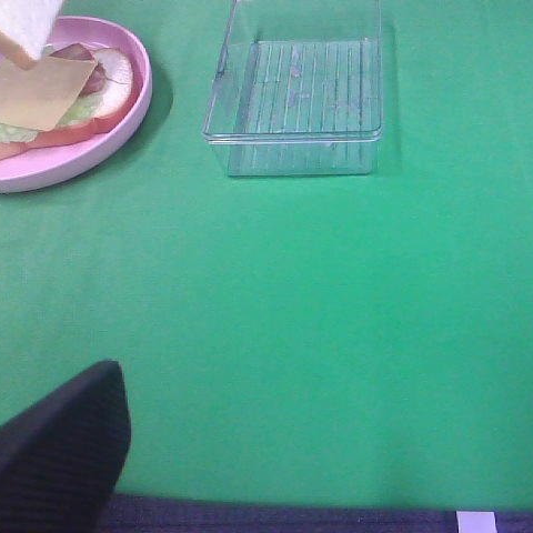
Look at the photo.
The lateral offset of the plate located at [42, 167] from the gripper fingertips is 0.22 m left.
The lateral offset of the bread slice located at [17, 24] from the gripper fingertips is 0.21 m left.
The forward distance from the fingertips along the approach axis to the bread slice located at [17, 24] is 0.33 m.
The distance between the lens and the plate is 0.45 m.
